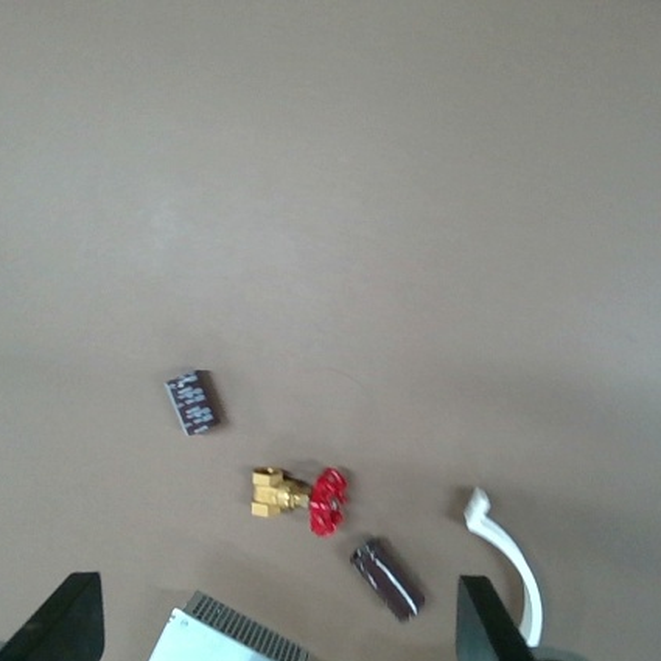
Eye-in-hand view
Relative to the gripper, how far over to the left or right is the brass valve in cm? Answer: 2.0 cm to the left
